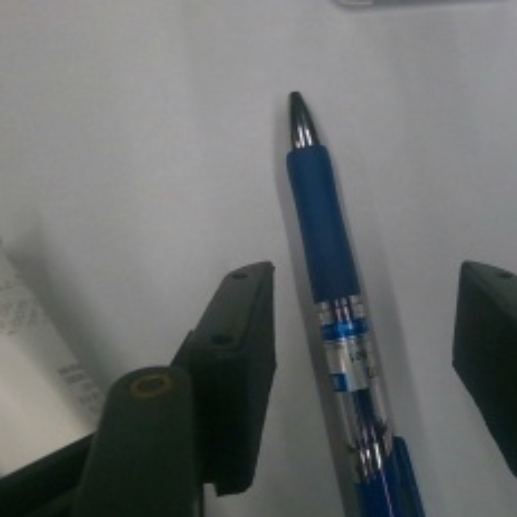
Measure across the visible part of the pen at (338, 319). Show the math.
Real size ≈ 1.1 cm
Edges: (320, 324), (366, 312)
Size in pixels = √((366 − 320)² + (324 − 312)²) = 48 px
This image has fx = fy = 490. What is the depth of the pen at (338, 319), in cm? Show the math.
Depth = focal length × real size / size in pixels = 490 × 1.1 / 48 = 11.2 cm
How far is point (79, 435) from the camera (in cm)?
9.8
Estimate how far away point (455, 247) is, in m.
0.130
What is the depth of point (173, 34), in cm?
13.1
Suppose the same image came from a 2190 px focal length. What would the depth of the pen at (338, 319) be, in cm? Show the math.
Depth = focal length × real size / size in pixels = 2190 × 1.1 / 48 = 50.2 cm
